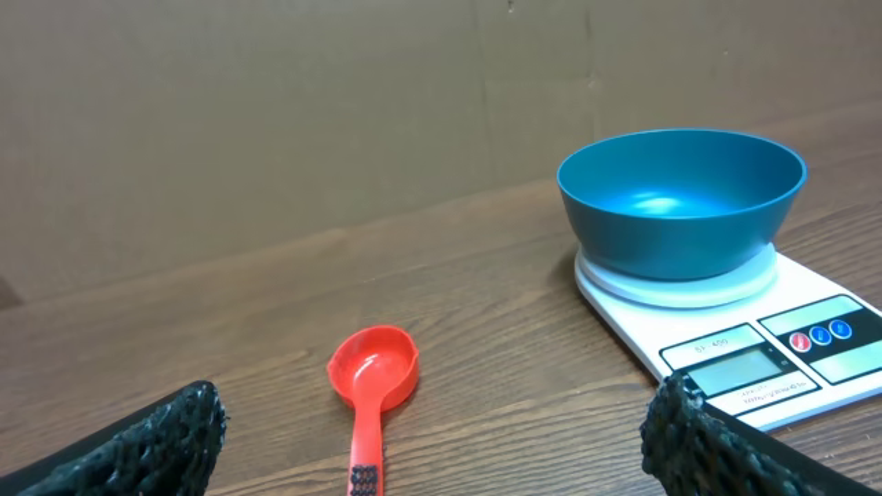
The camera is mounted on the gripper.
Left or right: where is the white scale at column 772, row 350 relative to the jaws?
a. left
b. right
b.

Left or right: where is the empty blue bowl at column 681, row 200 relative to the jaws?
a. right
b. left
a.

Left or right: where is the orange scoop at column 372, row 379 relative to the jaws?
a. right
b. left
b.

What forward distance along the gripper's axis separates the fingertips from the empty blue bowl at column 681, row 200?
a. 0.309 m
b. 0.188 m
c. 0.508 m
a.

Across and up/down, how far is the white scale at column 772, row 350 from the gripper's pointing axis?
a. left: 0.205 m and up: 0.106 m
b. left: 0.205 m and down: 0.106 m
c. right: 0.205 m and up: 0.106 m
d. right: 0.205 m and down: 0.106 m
d.

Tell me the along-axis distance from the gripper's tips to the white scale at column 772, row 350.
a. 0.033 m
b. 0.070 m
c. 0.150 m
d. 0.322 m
c.

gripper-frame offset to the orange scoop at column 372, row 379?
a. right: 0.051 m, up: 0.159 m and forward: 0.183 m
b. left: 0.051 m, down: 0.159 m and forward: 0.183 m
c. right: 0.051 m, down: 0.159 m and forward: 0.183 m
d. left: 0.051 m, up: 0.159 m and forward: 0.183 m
b.

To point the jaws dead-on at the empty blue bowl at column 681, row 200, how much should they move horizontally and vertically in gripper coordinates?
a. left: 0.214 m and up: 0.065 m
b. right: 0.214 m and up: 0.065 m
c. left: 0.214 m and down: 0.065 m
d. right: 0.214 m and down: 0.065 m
d.

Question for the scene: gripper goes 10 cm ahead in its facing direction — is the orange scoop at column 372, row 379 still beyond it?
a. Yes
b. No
a.

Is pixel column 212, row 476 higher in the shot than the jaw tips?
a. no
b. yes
a.

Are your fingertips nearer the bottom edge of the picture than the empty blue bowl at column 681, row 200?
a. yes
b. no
a.

